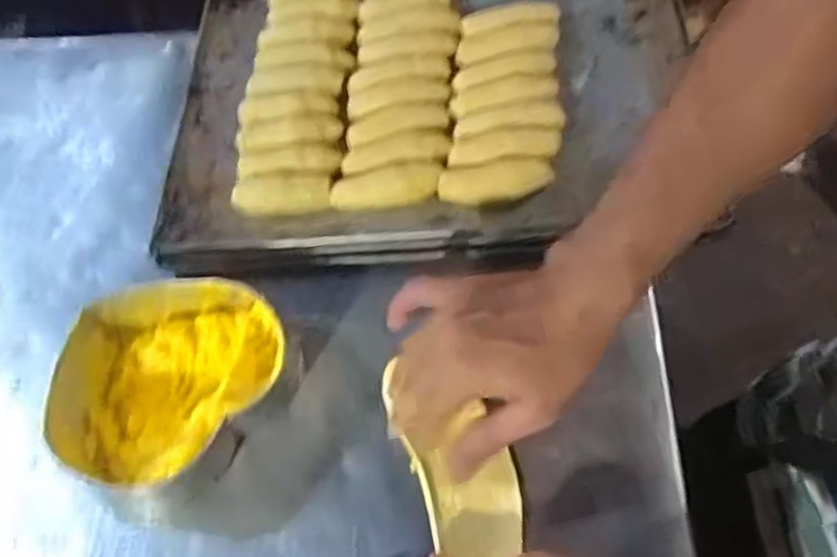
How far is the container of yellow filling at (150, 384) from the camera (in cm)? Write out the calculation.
Opposite edges: (52, 376), (281, 376)
Actual size ≈ 16.2 cm
Size in the image = 281 - 52 = 229 px
Focal length ≈ 690 px
Depth = focal length · actual size / size in the image = 690 · 16.2 / 229 = 48.8 cm
